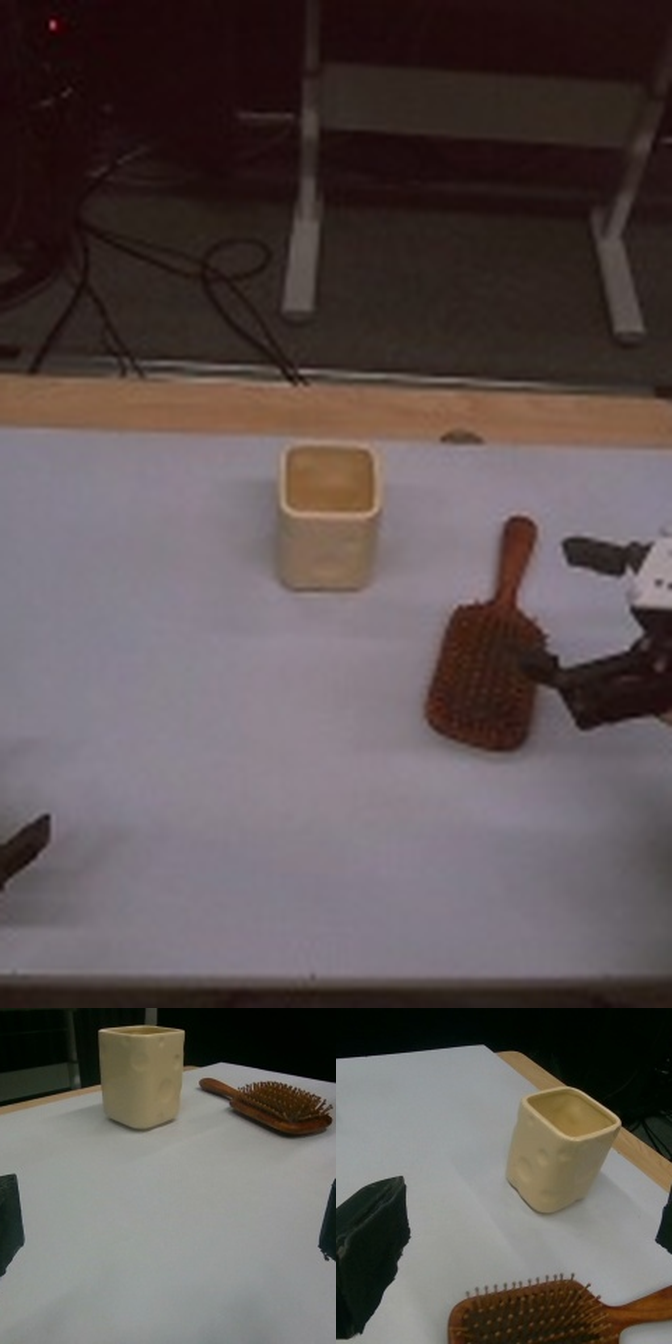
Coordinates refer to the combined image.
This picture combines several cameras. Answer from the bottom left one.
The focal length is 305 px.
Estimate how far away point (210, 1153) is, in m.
0.33
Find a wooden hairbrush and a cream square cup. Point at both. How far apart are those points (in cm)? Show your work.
Wooden hairbrush: at (275, 1105), depth ≈ 38.3 cm
Cream square cup: at (143, 1074), depth ≈ 33.8 cm
Gap in the image plane ≈ 16.8 cm
Depth gap = 38.3 − 33.8 = 4.5 cm
Distance = √(gap in the image plane² + depth gap²) = √(16.8² + 4.5²) = 17.4 cm
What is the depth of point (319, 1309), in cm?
16.9
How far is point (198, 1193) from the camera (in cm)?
26.6
